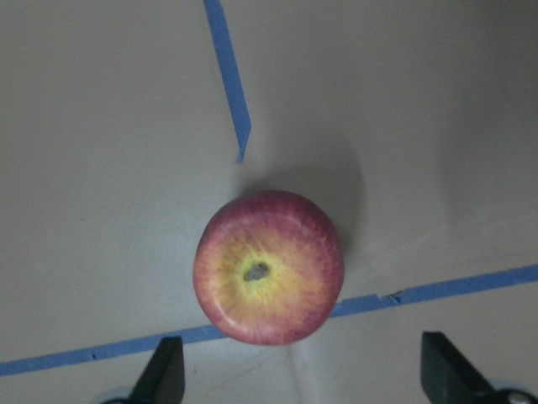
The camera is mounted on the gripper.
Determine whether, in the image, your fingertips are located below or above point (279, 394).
above
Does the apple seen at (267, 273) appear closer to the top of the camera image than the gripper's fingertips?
yep
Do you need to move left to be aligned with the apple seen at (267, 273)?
yep
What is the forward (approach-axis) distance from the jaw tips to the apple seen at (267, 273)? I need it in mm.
roughly 8 mm
